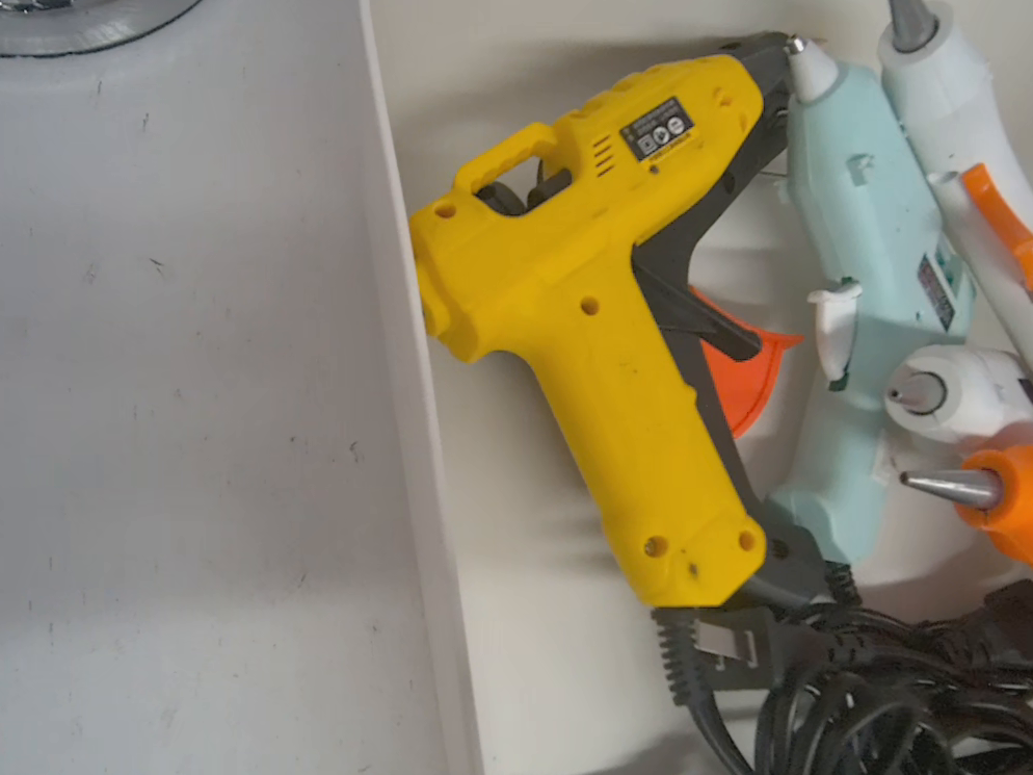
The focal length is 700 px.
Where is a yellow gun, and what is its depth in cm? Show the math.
Pixel: (552, 278)
Opposite edges: (596, 97), (629, 582)
Size in pixels = sqrt((629 - 596)^2 + (582 - 97)^2) = 486 px
Actual size: about 12.3 cm
Distance = focal length * actual size / size in pixels = 700 * 12.3 / 486 = 17.7 cm
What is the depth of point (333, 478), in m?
0.20
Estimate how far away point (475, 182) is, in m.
0.19
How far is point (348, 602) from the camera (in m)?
0.20
